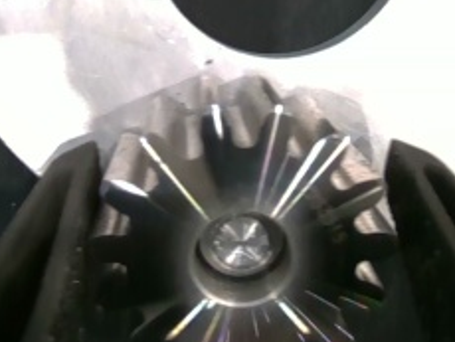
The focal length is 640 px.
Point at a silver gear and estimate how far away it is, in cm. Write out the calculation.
Pixel: (246, 232)
Edge pixels: (102, 205), (374, 259)
Apparent span = sqrt((374 - 102)**2 + (259 - 205)**2) = 277 px
Real span ~ 4.6 cm
Distance from the camera = focal length * real span / apparent span = 640 * 4.6 / 277 = 10.6 cm
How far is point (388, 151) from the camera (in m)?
0.125
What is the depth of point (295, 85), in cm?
12.6
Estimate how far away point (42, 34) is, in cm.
12.2
